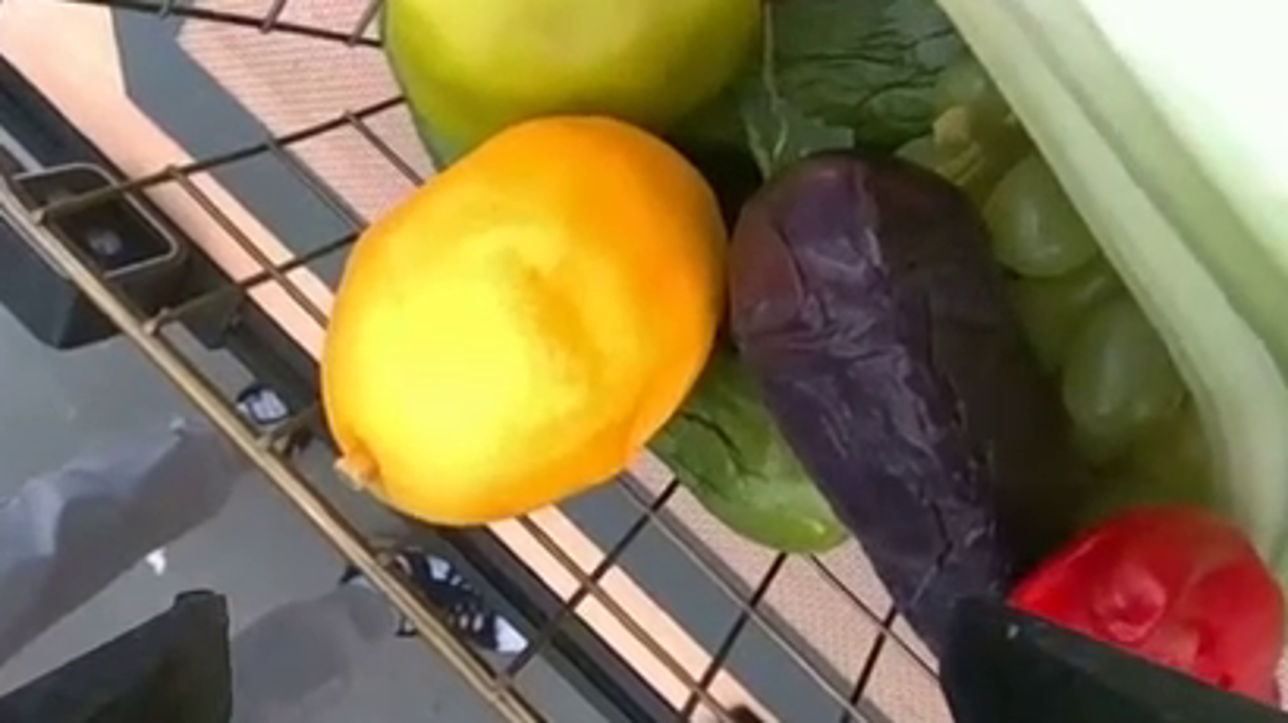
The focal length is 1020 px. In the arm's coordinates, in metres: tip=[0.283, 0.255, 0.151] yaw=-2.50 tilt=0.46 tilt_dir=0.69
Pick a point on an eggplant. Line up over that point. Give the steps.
Eggplant: pixel (909, 394)
Spot straight below the gripper: (782, 410)
Error right in the picture ~ 0.023 m
Error up in the picture ~ 0.014 m
Picture right, in the arm's axes = (cos(yaw), sin(yaw)) = (cos(-2.50), sin(-2.50)) = (-0.801, -0.598)
Picture up, in the arm's axes = (-sin(yaw), cos(yaw)) = (0.598, -0.801)
Move = error right * picture right + error up * picture up = 0.023 * (-0.801, -0.598) + 0.014 * (0.598, -0.801) = (-0.010, -0.025) m
Goal = tip + move = (0.283, 0.255) + (-0.010, -0.025) = (0.273, 0.230) m
Distance to move = sqrt((-0.010)**2 + (-0.025)**2) = 0.027 m
Lined up already (within 0.02 m)? 0.027 >= 0.02, so no
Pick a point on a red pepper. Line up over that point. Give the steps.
Red pepper: pixel (1160, 583)
Spot straight below the gripper: (782, 410)
Error right in the picture ~ 0.056 m
Error up in the picture ~ -0.003 m
Picture right, in the arm's axes = (cos(yaw), sin(yaw)) = (cos(-2.50), sin(-2.50)) = (-0.801, -0.598)
Picture up, in the arm's axes = (-sin(yaw), cos(yaw)) = (0.598, -0.801)
Move = error right * picture right + error up * picture up = 0.056 * (-0.801, -0.598) + (-0.003) * (0.598, -0.801) = (-0.047, -0.031) m
Goal = tip + move = (0.283, 0.255) + (-0.047, -0.031) = (0.236, 0.224) m
Distance to move = sqrt((-0.047)**2 + (-0.031)**2) = 0.056 m
Lined up already (within 0.02 m)? 0.056 >= 0.02, so no
